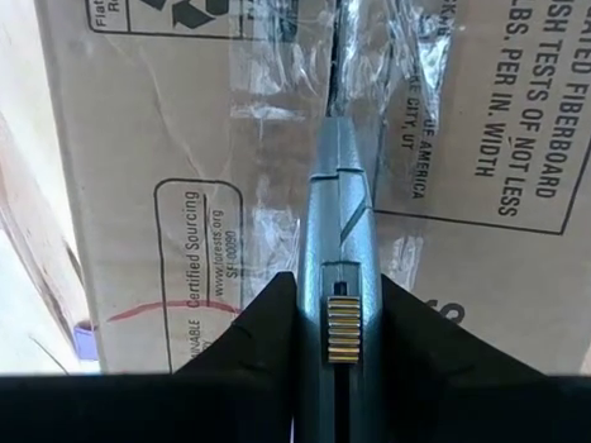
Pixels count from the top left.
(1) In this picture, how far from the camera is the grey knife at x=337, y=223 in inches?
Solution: 3.3 inches
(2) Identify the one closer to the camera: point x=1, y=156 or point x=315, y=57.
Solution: Point x=315, y=57
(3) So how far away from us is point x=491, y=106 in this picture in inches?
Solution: 4.1 inches
